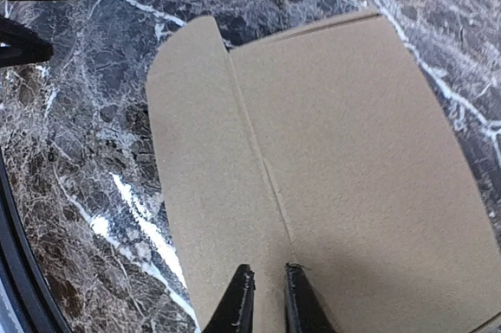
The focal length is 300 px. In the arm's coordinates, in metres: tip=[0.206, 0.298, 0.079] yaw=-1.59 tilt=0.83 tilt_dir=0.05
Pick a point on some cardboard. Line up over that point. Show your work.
Cardboard: pixel (307, 149)
Spot straight below the gripper: (273, 271)
Error right in the image ≈ 0.015 m
Error up in the image ≈ 0.051 m
Image right, in the arm's axes = (cos(yaw), sin(yaw)) = (cos(-1.59), sin(-1.59)) = (-0.019, -1.000)
Image up, in the arm's axes = (-sin(yaw), cos(yaw)) = (1.000, -0.019)
Move = error right * image right + error up * image up = 0.015 * (-0.019, -1.000) + 0.051 * (1.000, -0.019) = (0.051, -0.016) m
Target = tip + move = (0.206, 0.298) + (0.051, -0.016) = (0.257, 0.282) m
Length of the move = sqrt(0.051^2 + (-0.016)^2) = 0.053 m
Lined up before the move (within 0.02 m)? 0.053 >= 0.02, so no
